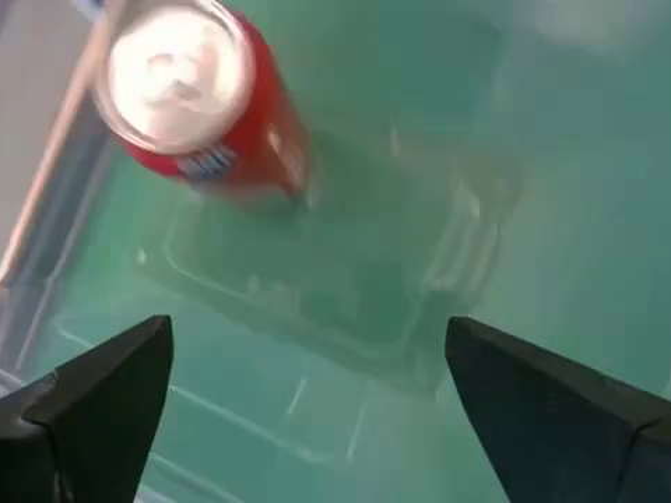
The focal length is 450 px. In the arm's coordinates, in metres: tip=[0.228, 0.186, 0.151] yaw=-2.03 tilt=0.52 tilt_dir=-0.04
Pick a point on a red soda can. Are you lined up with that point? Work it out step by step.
Red soda can: pixel (200, 113)
Spot straight below the gripper: (352, 322)
Offset right in the picture ≈ -0.037 m
Offset up in the picture ≈ 0.068 m
Picture right, in the arm's axes = (cos(yaw), sin(yaw)) = (cos(-2.03), sin(-2.03)) = (-0.443, -0.896)
Picture up, in the arm's axes = (-sin(yaw), cos(yaw)) = (0.896, -0.443)
Move = offset right · picture right + offset up · picture up = -0.037 · (-0.443, -0.896) + 0.068 · (0.896, -0.443) = (0.077, 0.003) m
Goal = tip + move = (0.228, 0.186) + (0.077, 0.003) = (0.305, 0.189) m
Distance to move = √(0.077² + 0.003²) = 0.077 m
Lined up (within 0.02 m)? 0.077 ≥ 0.02, so no
